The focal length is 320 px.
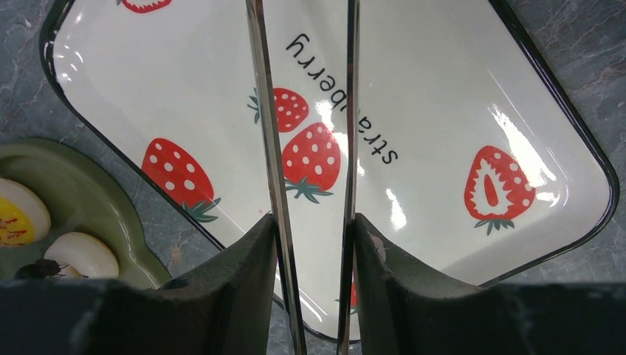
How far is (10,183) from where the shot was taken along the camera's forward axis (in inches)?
11.38

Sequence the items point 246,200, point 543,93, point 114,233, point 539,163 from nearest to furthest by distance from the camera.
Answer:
point 543,93
point 539,163
point 246,200
point 114,233

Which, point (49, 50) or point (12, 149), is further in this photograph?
point (12, 149)

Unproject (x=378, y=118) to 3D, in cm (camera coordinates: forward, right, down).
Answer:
(21.9, 4.1, -4.1)

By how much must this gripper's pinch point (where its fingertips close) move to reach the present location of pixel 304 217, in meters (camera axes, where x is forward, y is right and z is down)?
(0.114, -0.009, 0.014)

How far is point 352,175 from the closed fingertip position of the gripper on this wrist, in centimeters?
9.2

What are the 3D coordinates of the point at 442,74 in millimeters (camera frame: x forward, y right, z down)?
(200, 78, -65)

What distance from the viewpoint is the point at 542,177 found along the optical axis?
0.215 metres

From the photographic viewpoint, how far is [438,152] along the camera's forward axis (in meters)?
0.221

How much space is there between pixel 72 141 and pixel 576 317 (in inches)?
13.67

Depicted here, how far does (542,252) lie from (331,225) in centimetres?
15.4

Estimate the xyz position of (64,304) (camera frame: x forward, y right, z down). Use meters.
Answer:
(0.032, -0.026, 0.013)

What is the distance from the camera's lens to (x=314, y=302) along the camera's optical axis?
0.979 feet

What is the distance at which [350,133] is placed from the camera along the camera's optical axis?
223 mm

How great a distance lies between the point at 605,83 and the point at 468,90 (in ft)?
0.256

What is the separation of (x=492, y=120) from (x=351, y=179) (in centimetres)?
10.2

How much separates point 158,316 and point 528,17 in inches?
9.03

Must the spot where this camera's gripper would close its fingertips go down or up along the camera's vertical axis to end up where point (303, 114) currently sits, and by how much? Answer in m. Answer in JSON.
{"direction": "up", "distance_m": 0.064}

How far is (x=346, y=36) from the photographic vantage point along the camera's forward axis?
7.90 inches

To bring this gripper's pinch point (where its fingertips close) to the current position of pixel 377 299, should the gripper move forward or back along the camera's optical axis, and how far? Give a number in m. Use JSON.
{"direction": "back", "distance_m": 0.070}

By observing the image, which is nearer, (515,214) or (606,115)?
(606,115)

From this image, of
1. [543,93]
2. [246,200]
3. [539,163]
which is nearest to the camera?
[543,93]

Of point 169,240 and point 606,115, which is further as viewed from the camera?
point 169,240

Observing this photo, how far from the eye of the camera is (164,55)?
8.93 inches

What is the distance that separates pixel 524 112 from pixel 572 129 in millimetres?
27

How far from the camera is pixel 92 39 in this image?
0.739 ft

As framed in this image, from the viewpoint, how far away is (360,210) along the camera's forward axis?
25.1 cm
